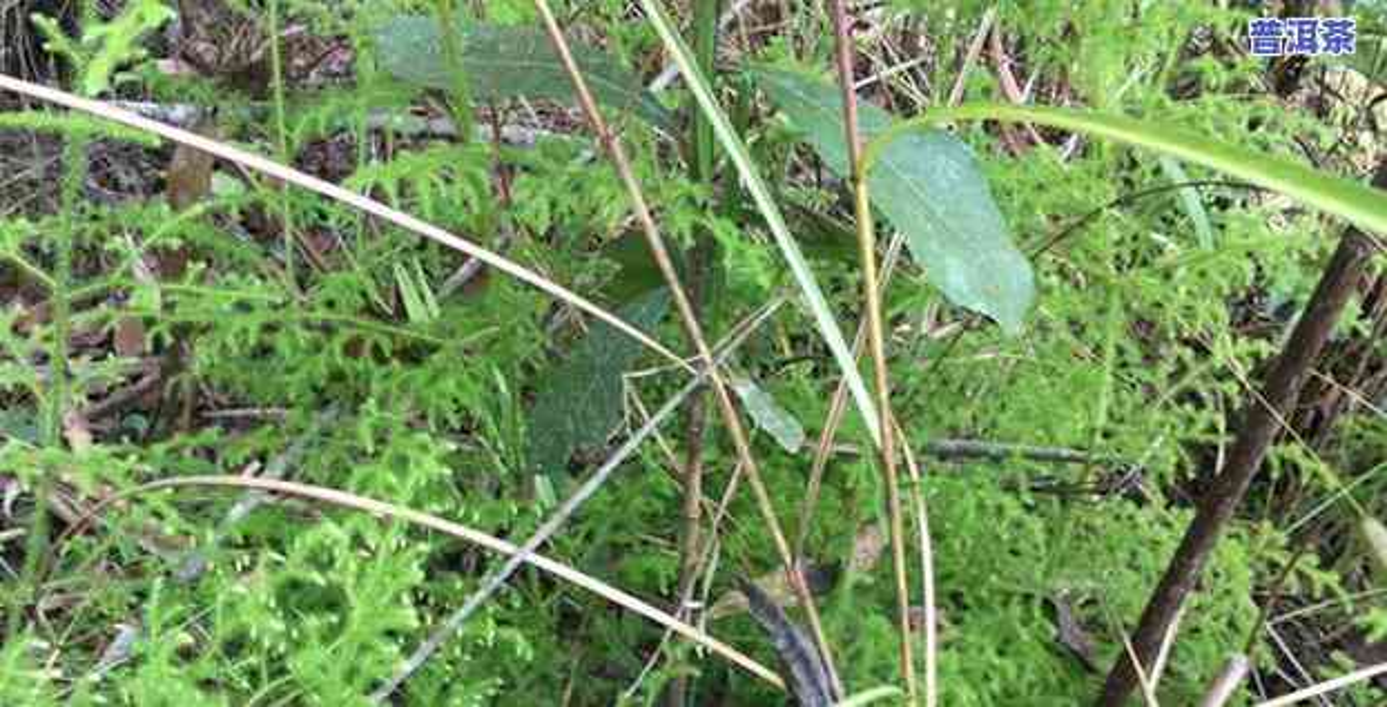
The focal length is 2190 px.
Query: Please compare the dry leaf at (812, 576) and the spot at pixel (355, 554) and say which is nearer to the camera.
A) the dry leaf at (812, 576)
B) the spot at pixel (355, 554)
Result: B
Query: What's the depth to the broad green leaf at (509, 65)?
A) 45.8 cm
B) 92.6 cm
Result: B
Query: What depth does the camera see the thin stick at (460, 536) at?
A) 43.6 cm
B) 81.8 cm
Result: B
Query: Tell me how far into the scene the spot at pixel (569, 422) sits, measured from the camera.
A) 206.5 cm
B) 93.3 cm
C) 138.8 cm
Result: B
